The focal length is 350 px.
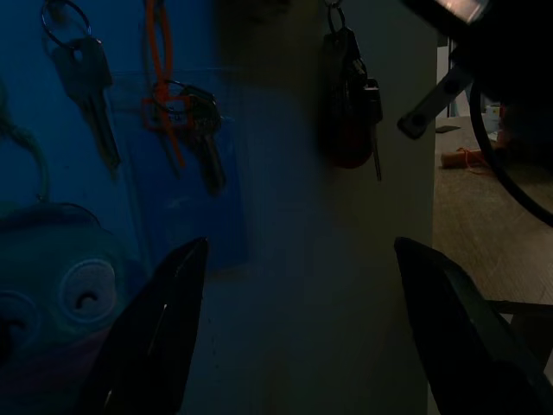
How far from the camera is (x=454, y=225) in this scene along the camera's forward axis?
0.482m

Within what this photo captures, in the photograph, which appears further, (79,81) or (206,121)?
(206,121)

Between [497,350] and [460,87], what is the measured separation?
126mm

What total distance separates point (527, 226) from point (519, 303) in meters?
0.167

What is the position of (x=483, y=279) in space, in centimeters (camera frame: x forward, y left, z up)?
(36.5, -22.1, -7.7)

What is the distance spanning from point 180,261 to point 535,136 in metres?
0.146

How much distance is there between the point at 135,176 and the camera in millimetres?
180

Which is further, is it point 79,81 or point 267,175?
point 267,175

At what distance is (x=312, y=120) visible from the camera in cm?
25.5

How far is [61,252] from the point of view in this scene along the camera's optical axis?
0.451 feet

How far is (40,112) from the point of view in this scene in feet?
0.492

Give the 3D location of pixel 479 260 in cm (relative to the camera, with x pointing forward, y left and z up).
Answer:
(39.6, -23.4, -6.1)

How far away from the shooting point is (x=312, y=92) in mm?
250

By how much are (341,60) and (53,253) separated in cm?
21.2

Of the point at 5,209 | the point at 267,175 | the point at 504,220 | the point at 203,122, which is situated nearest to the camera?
the point at 5,209

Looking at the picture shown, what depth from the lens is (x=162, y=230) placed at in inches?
7.70

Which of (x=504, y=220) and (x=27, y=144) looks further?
(x=504, y=220)

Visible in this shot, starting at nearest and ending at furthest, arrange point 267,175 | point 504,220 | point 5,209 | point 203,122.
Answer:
point 5,209 → point 203,122 → point 267,175 → point 504,220

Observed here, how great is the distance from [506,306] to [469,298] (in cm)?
34.9

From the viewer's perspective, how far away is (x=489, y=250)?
415mm

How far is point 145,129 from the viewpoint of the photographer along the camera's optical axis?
179 mm

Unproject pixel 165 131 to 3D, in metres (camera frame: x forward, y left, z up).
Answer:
(0.185, 0.060, 0.041)
